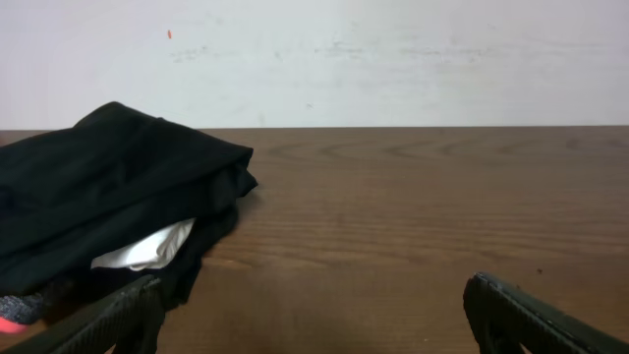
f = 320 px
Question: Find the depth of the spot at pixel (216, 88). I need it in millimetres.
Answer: I'd say 579 mm.

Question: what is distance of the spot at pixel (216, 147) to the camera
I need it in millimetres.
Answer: Close to 348 mm.

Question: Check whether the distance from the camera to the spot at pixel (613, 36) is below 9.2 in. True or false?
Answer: False.

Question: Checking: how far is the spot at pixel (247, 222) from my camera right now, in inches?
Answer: 14.8 in, roughly.

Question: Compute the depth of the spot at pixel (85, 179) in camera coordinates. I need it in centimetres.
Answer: About 26.3 cm from the camera.

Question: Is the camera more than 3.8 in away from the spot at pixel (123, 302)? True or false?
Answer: False.

